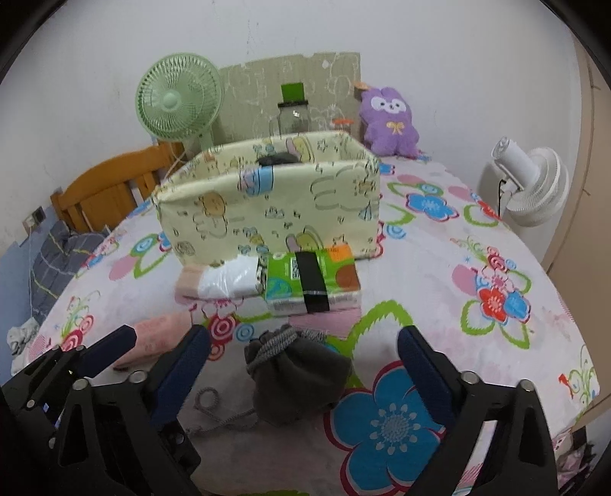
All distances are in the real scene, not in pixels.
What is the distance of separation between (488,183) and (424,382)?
2.916 ft

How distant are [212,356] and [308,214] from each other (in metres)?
0.134

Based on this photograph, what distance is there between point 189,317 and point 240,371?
0.072 meters

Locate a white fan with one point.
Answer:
[530, 183]

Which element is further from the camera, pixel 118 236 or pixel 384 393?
pixel 118 236

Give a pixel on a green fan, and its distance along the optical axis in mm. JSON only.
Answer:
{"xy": [179, 102], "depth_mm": 349}

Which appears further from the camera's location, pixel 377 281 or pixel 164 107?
pixel 164 107

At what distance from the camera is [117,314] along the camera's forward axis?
0.638 ft

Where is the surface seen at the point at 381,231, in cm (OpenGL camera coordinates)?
(8.8, 3.4, -25.5)

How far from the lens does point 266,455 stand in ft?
0.331

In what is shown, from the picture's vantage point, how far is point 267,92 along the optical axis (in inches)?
20.50

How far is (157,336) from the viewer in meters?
0.162

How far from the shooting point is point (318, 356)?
0.120 meters

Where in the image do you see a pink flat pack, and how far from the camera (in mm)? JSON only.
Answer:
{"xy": [152, 336], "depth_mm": 162}

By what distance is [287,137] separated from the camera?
0.899 ft

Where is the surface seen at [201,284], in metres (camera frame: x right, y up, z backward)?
(-0.093, -0.021, -0.198)

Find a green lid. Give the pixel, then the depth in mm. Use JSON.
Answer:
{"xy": [293, 92], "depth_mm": 422}

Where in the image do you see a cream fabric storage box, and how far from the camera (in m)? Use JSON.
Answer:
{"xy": [275, 202], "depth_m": 0.177}

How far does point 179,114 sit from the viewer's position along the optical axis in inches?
14.52

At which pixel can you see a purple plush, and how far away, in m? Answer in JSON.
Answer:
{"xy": [389, 122], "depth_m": 0.448}

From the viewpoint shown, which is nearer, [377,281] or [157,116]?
[377,281]

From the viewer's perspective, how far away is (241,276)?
19.7 centimetres

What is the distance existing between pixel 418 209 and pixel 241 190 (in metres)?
0.235
